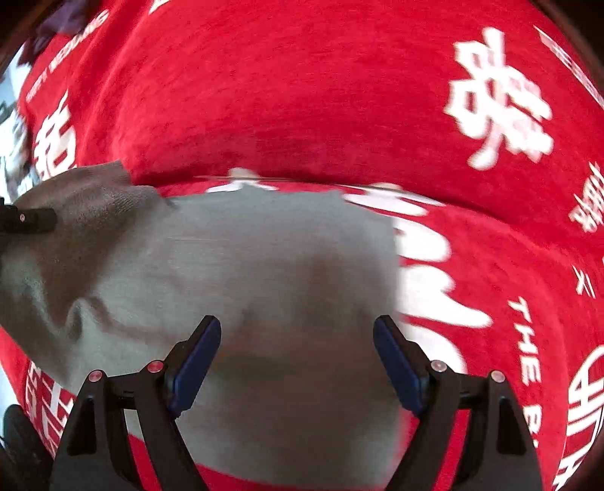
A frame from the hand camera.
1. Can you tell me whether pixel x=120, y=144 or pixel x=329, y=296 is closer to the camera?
pixel x=329, y=296
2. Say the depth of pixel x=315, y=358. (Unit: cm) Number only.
12.8
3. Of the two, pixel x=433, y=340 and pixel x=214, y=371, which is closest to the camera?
pixel x=214, y=371
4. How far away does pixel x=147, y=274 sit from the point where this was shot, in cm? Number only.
17.8
